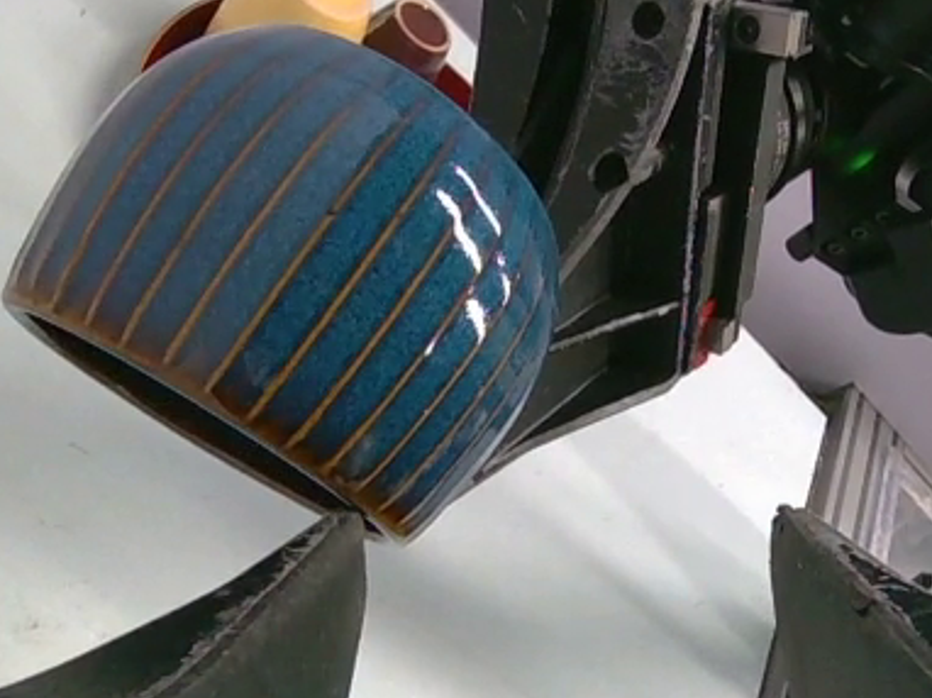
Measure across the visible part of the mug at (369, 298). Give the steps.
True span ≈ 8.0 cm
Edge pixels: (97, 124), (526, 399)
Span in pixels = √((526 − 97)² + (399 − 124)²) = 510 px
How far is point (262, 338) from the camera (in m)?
0.134
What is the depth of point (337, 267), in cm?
13.4
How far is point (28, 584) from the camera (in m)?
0.421
